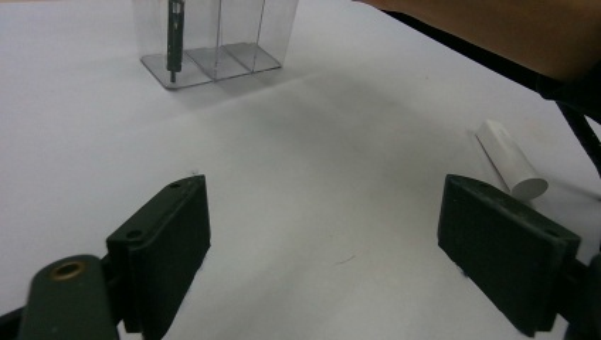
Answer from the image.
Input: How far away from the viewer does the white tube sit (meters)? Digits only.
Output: 0.25
